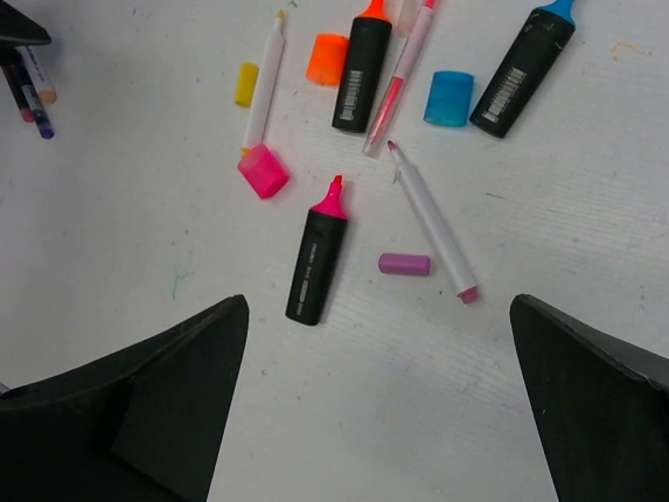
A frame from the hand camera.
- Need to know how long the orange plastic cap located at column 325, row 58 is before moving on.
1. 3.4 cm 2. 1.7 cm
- 1.
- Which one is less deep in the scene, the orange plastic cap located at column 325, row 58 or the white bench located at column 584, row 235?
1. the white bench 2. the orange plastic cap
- 1.
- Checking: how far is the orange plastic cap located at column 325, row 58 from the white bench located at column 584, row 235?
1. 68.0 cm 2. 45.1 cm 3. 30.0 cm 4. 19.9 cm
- 4.
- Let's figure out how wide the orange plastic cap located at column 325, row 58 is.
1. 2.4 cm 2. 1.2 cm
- 1.
